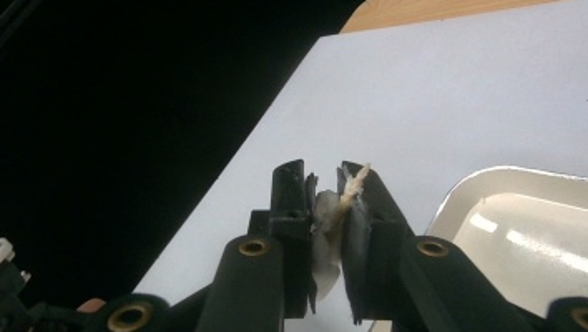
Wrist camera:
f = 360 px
Operator: Could you estimate how far the surface at (77, 236) is from the camera? Use a full sentence.
Robot: Measured from the camera, the surface at (77, 236) is 864 mm away.
Operator: Given the surface at (181, 268) and the surface at (324, 57), return the one closer to the camera. Use a full sentence.
Robot: Weighing the surface at (181, 268) against the surface at (324, 57) for camera distance, the nearer is the surface at (181, 268).
Operator: Estimate depth: the surface at (494, 254). Use a full sentence.
Robot: The surface at (494, 254) has a depth from the camera of 203 mm.
Operator: Which would the camera see as farther away: the surface at (78, 213) or the surface at (567, 126)? Use a full sentence.
Robot: Measured from the camera, the farther of the surface at (78, 213) and the surface at (567, 126) is the surface at (78, 213).
Operator: How far back from the lens is the surface at (233, 221)? Use a full sentence.
Robot: The range from the camera to the surface at (233, 221) is 399 mm.
Operator: How much distance lies between the surface at (181, 268) and the surface at (494, 254), point to point? Use a full sentence.
Robot: Taking depth into account, the surface at (181, 268) and the surface at (494, 254) are 329 mm apart.
Operator: The surface at (324, 57) to the surface at (233, 221), how far? Use a full sentence.
Robot: The real-world distance between the surface at (324, 57) and the surface at (233, 221) is approximately 246 mm.
Operator: Measure how far the surface at (77, 236) and the surface at (567, 126) are from each other. Use a full sentence.
Robot: The 3D distance between the surface at (77, 236) and the surface at (567, 126) comes to 968 mm.
